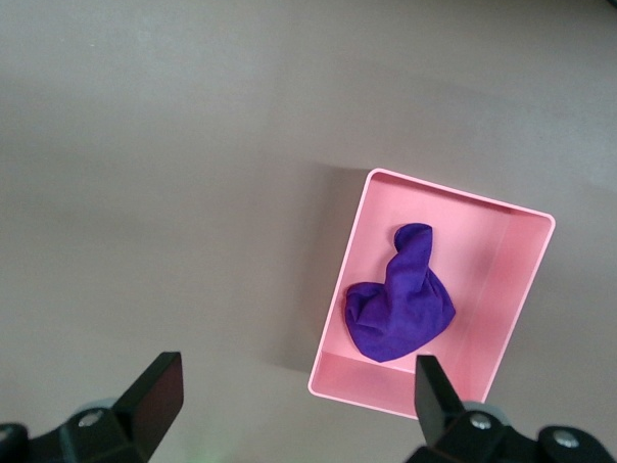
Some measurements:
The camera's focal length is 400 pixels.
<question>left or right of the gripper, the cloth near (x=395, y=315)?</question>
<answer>Right.</answer>
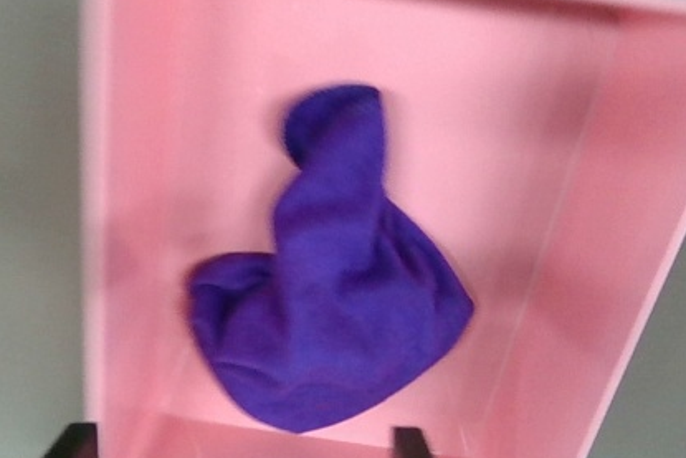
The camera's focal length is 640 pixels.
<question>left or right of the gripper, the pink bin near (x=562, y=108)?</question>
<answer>Right.</answer>
